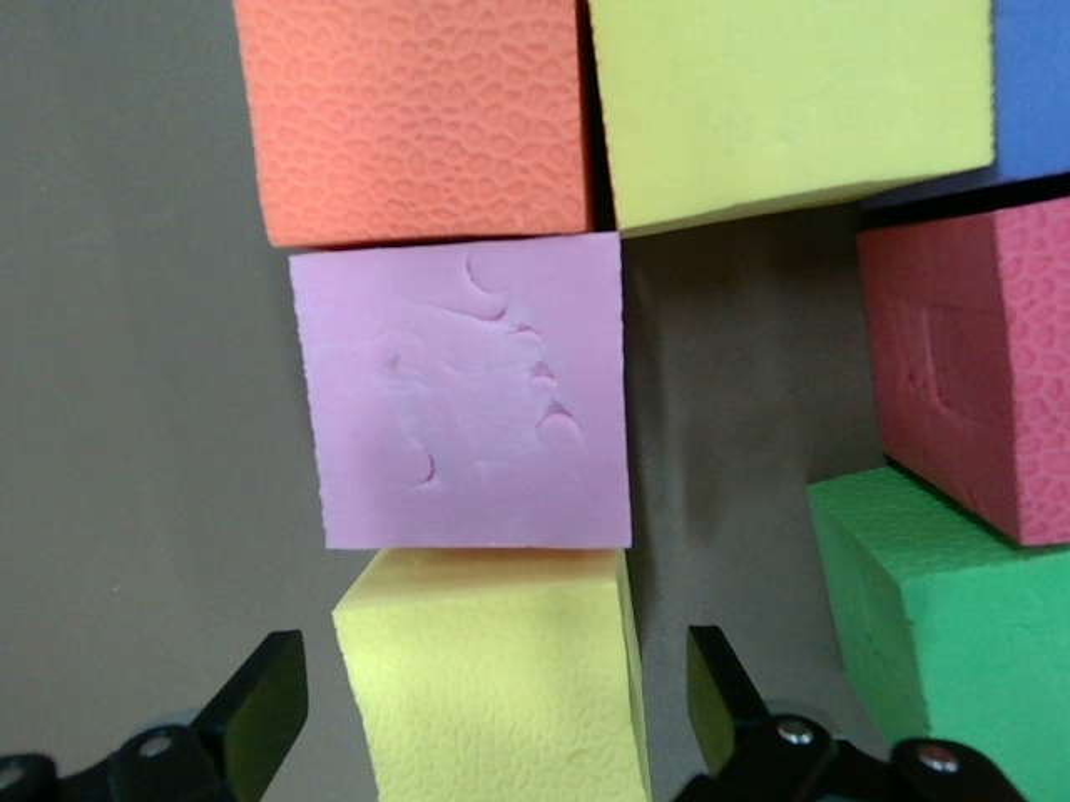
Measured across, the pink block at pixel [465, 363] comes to 0.060m.
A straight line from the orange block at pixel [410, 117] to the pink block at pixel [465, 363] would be 0.044m long.
